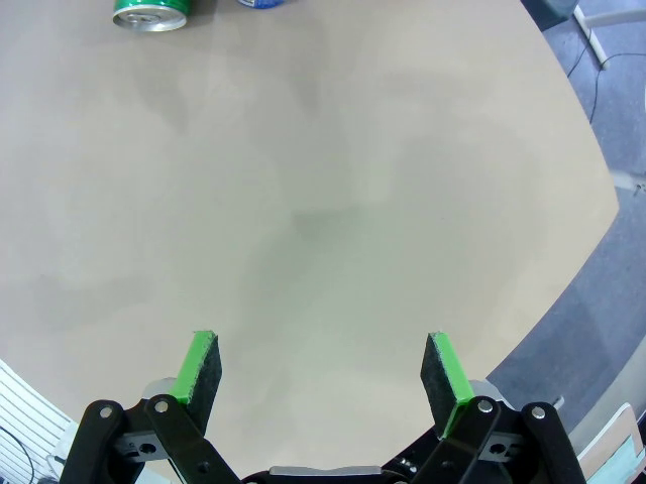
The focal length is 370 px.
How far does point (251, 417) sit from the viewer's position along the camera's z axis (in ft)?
1.039

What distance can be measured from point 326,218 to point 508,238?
18.1 centimetres

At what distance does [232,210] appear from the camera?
260mm

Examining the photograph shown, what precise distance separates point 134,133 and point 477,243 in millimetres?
300

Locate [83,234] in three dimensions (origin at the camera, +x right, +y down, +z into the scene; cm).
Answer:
(-18.6, -1.3, 23.8)

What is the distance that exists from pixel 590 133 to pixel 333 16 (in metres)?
0.300

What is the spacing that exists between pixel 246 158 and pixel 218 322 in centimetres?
13.1

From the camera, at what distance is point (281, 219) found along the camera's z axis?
270 millimetres

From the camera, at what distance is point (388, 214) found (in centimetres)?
28.7

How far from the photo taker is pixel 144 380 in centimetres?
28.3

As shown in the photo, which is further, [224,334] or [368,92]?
[224,334]

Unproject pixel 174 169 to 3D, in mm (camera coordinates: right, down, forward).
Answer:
(-108, -59, 242)

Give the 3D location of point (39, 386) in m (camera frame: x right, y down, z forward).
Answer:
(-0.279, 0.133, 0.262)

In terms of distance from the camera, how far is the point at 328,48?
23.9 centimetres

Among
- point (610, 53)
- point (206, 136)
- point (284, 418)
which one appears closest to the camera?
point (206, 136)

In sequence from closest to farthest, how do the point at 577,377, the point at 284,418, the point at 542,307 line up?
the point at 284,418
the point at 542,307
the point at 577,377

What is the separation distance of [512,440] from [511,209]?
27.5cm

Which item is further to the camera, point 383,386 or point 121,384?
point 383,386

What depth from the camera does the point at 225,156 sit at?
248mm

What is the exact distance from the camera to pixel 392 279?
0.305 meters

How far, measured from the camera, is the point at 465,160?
28.8 centimetres

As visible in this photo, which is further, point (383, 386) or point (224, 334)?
point (383, 386)

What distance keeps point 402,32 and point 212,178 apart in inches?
7.28
